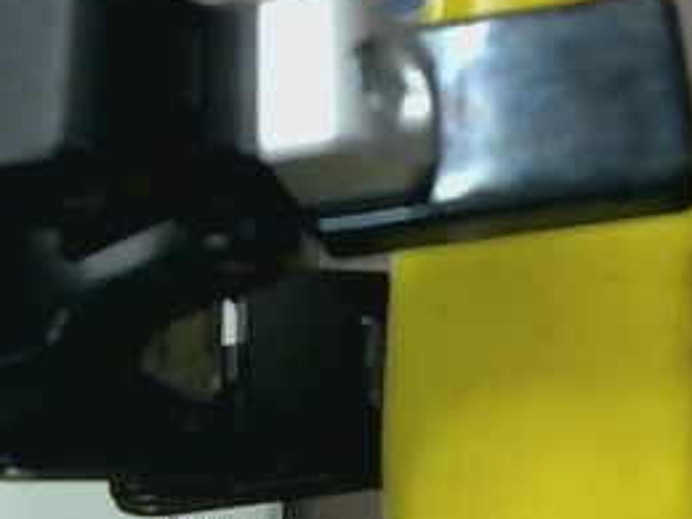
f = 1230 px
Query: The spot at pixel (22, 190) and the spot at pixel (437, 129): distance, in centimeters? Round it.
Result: 4
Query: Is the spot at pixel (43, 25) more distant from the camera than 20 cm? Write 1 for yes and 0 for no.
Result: 0
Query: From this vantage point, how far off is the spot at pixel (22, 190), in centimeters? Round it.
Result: 11
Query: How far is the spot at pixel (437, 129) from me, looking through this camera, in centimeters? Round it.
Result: 12
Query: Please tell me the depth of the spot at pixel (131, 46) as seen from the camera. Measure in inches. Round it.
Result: 4
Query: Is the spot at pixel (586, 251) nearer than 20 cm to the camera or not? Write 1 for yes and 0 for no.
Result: 1
